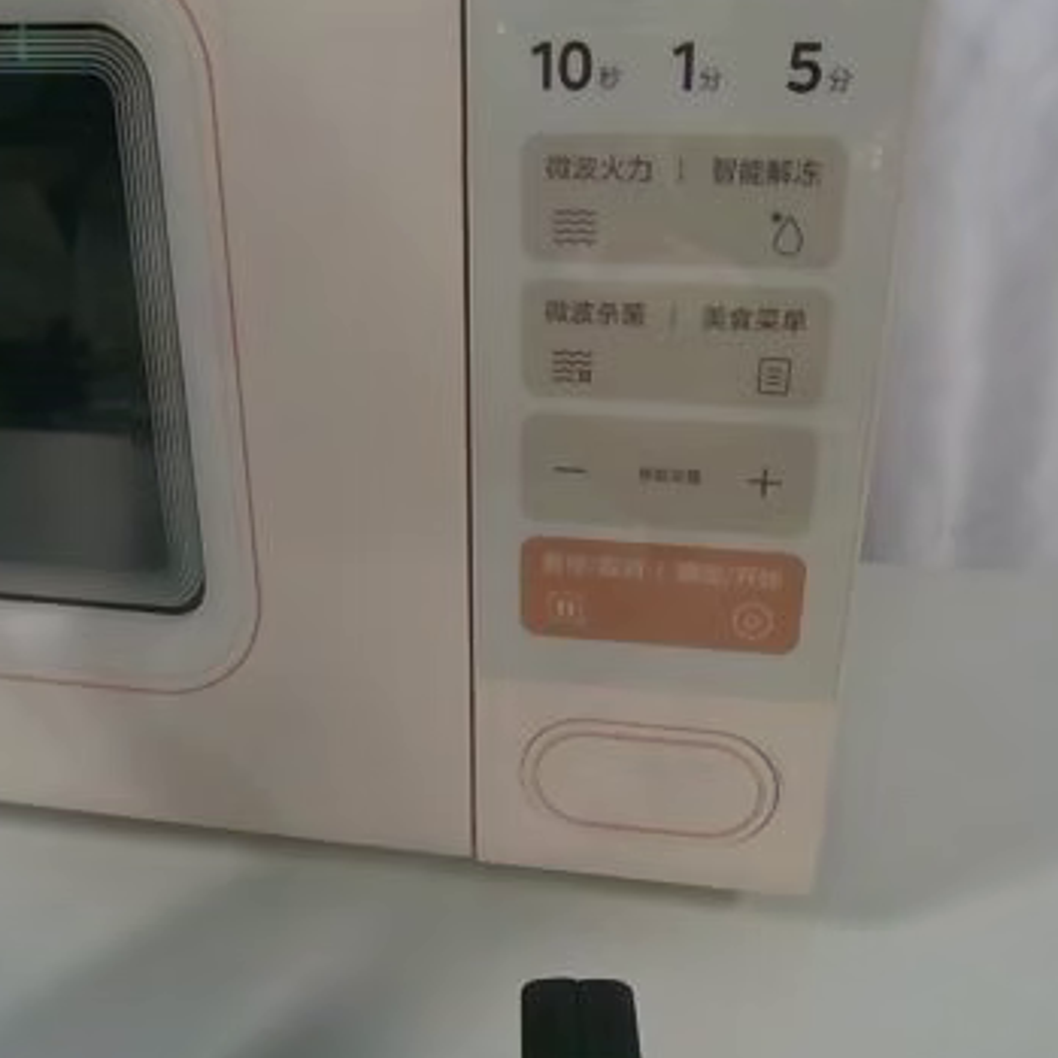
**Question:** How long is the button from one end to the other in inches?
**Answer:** 2.3 inches

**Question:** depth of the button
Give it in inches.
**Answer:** 10.6 inches

